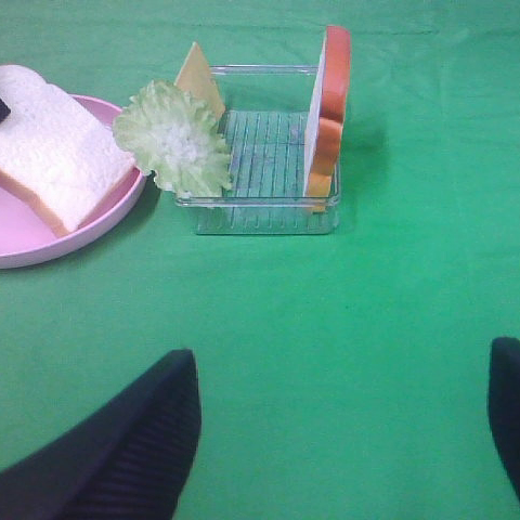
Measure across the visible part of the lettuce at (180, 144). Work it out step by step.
Real size ~ 10.1 cm
Edge pixels: (137, 94), (221, 191)
Size in pixels = sqrt((221 - 137)**2 + (191 - 94)**2) = 128 px
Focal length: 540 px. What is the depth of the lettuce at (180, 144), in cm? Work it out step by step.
Distance from the camera = focal length * real size / size in pixels = 540 * 10.1 / 128 = 42.6 cm
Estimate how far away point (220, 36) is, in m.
0.670
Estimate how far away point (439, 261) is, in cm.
44.4
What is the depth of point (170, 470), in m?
0.100
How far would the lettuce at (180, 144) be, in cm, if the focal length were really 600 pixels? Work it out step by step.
Distance from the camera = focal length * real size / size in pixels = 600 * 10.1 / 128 = 47.3 cm
